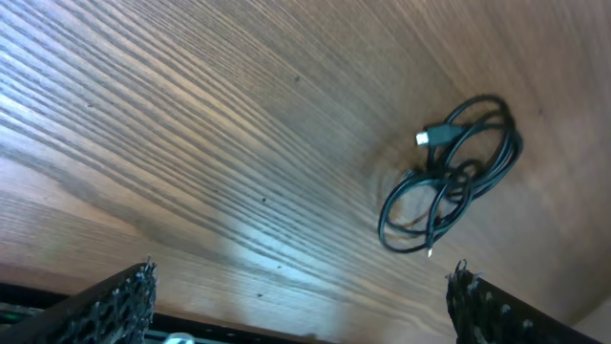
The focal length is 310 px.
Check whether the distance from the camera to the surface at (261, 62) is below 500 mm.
Yes.
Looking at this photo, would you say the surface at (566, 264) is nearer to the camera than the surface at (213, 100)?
No.
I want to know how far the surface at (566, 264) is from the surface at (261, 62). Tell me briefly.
Roughly 657 mm in a straight line.
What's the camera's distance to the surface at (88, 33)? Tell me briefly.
Looks like 179 mm.
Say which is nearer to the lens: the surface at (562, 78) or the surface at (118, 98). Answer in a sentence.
The closer one is the surface at (118, 98).
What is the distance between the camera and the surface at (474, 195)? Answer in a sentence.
I'd estimate 354 mm.
